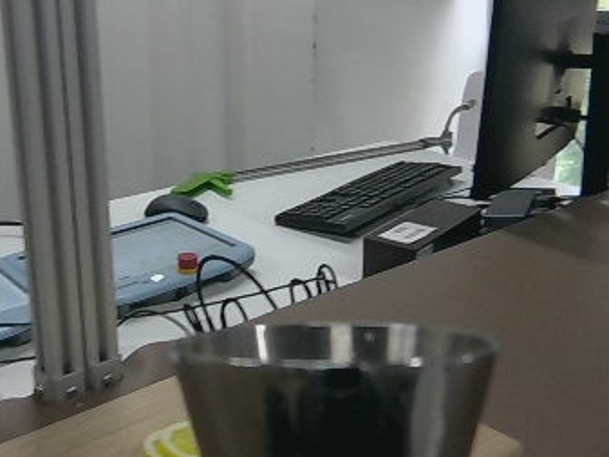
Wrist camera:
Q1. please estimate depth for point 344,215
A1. 1.36 metres

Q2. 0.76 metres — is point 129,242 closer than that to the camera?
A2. no

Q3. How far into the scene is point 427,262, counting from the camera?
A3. 0.98 metres

